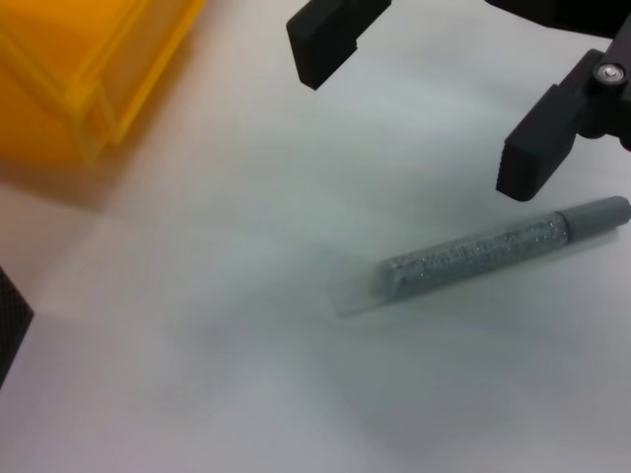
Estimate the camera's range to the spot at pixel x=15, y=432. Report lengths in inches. 7.6
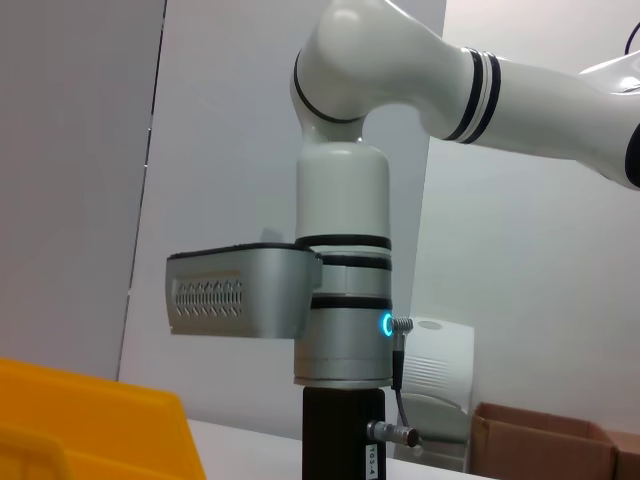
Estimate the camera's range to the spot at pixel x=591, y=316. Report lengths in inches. 94.1
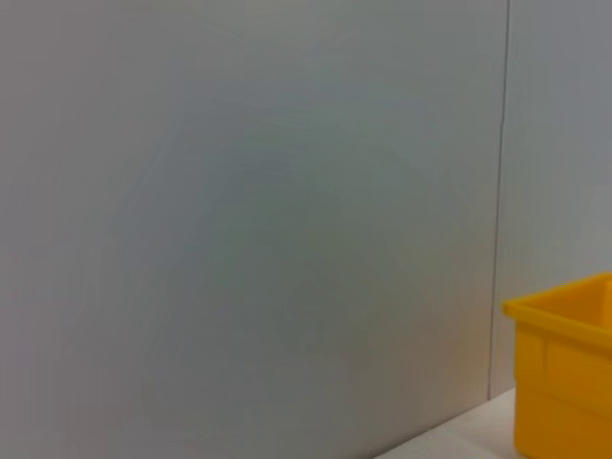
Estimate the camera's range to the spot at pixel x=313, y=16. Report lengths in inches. 13.8
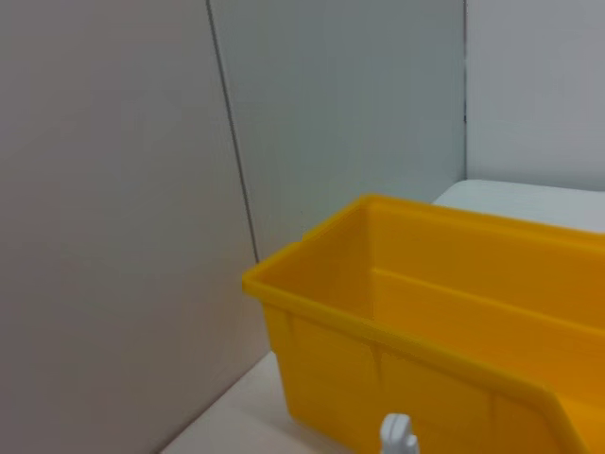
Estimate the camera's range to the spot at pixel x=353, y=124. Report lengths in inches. 20.2
